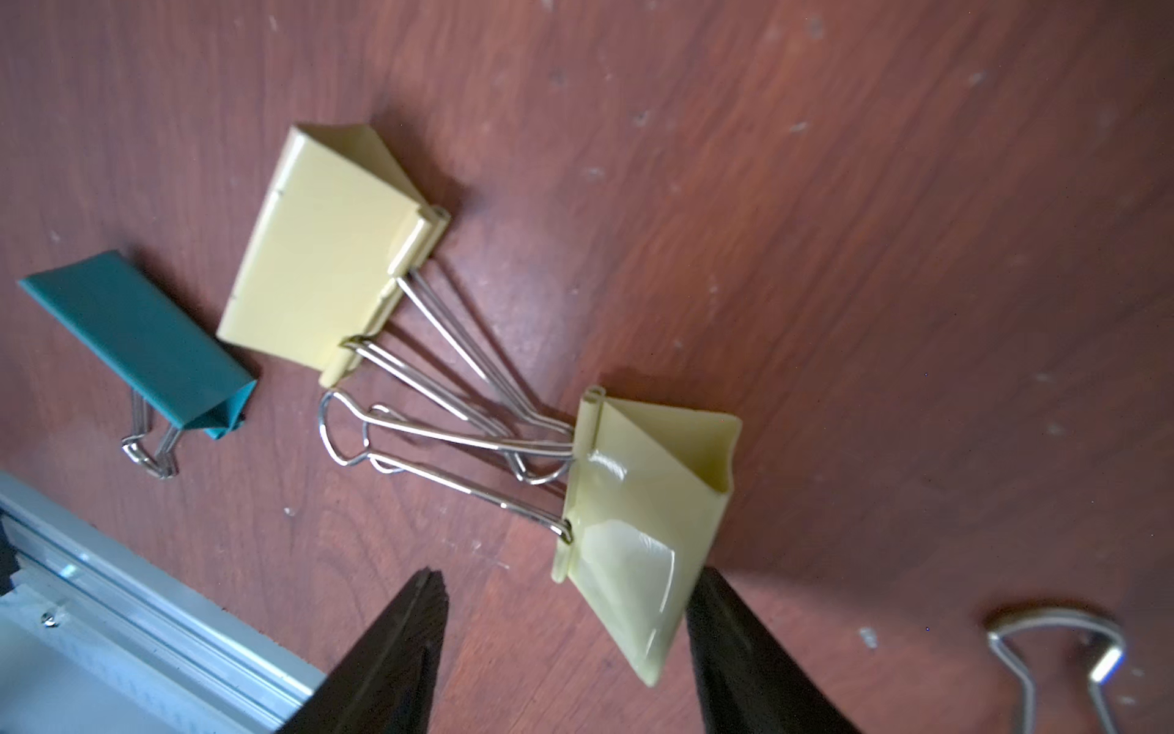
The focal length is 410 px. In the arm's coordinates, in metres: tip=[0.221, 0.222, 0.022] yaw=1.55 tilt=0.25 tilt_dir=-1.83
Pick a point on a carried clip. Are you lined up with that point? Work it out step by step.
Carried clip: pixel (348, 230)
Spot straight below the gripper: (578, 576)
Offset right in the picture: about -0.045 m
Offset up in the picture: about 0.074 m
Picture right, in the arm's axes = (cos(yaw), sin(yaw)) = (cos(1.55), sin(1.55)) = (0.021, 1.000)
Picture up, in the arm's axes = (-sin(yaw), cos(yaw)) = (-1.000, 0.021)
Move = offset right * picture right + offset up * picture up = -0.045 * (0.021, 1.000) + 0.074 * (-1.000, 0.021) = (-0.075, -0.043) m
New position = tip + move = (0.221, 0.222) + (-0.075, -0.043) = (0.146, 0.179) m
Length of the move = sqrt((-0.075)^2 + (-0.043)^2) = 0.086 m
Lined up (within 0.02 m)? 0.086 >= 0.02, so no
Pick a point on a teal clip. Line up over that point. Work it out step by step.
Teal clip: pixel (181, 373)
Spot straight below the gripper: (578, 576)
Offset right in the picture: about -0.107 m
Offset up in the picture: about 0.038 m
Picture right, in the arm's axes = (cos(yaw), sin(yaw)) = (cos(1.55), sin(1.55)) = (0.021, 1.000)
Picture up, in the arm's axes = (-sin(yaw), cos(yaw)) = (-1.000, 0.021)
Move = offset right * picture right + offset up * picture up = -0.107 * (0.021, 1.000) + 0.038 * (-1.000, 0.021) = (-0.040, -0.106) m
New position = tip + move = (0.221, 0.222) + (-0.040, -0.106) = (0.181, 0.116) m
Length of the move = sqrt((-0.040)^2 + (-0.106)^2) = 0.113 m
Lined up before moving (within 0.02 m)? 0.113 >= 0.02, so no
